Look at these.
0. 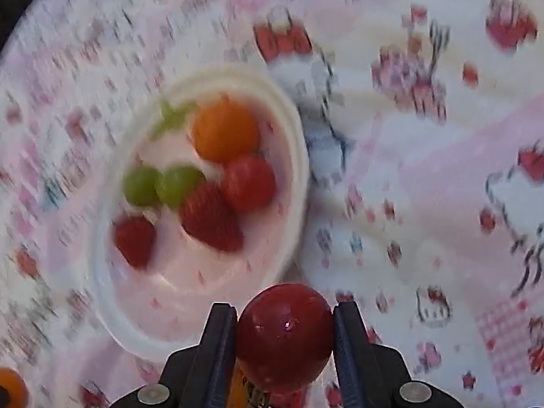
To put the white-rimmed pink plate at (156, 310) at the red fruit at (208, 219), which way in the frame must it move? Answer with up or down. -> Up.
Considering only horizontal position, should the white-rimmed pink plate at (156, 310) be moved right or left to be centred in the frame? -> Right.
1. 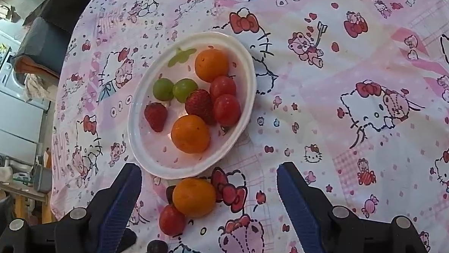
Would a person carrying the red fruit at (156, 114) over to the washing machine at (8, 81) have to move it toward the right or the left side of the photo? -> Left.
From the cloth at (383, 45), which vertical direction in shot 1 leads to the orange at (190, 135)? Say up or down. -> Down.
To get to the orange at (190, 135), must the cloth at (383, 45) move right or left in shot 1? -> Left.
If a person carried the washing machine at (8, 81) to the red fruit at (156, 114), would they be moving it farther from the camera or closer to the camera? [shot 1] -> Closer.
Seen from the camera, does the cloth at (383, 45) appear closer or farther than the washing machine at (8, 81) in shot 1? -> Closer.
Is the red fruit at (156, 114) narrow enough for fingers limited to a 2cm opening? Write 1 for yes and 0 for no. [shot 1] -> 0
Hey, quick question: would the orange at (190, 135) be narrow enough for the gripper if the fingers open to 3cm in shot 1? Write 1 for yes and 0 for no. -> 0
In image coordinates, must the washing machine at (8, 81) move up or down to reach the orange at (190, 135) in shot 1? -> Down.
